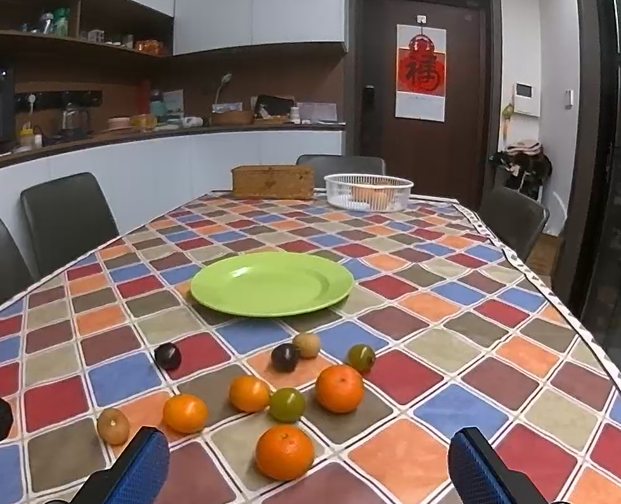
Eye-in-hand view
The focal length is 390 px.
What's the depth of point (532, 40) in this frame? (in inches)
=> ~79 inches
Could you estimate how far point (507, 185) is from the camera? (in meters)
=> ~2.17 meters
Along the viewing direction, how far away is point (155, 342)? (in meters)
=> ~0.40 meters
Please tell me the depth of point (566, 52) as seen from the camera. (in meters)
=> ~1.66 meters
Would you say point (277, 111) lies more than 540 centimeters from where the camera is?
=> no
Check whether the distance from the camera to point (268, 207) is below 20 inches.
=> no
